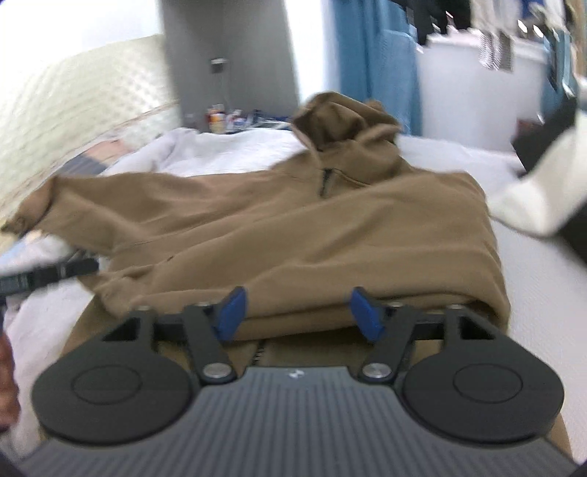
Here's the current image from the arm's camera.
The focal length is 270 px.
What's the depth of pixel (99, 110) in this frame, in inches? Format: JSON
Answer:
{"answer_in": 29.9}
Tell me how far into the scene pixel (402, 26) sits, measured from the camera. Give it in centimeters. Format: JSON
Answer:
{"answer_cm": 141.5}
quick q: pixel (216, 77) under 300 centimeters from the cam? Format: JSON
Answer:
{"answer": true}
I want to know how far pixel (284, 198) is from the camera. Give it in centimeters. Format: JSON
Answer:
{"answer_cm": 46.4}
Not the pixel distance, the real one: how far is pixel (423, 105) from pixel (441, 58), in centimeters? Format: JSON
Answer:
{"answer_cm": 41.4}
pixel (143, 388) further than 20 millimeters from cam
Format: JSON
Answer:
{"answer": true}
